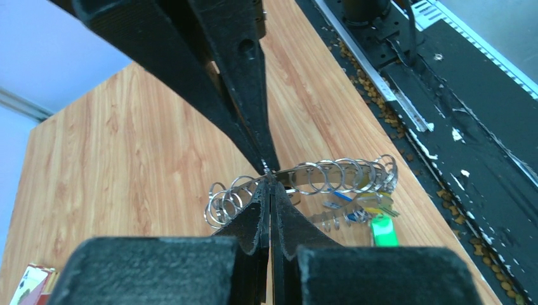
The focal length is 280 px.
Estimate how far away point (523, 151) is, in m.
0.26
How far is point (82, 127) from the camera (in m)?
0.60
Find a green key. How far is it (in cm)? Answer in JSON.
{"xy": [386, 237], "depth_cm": 26.6}
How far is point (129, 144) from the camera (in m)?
0.51
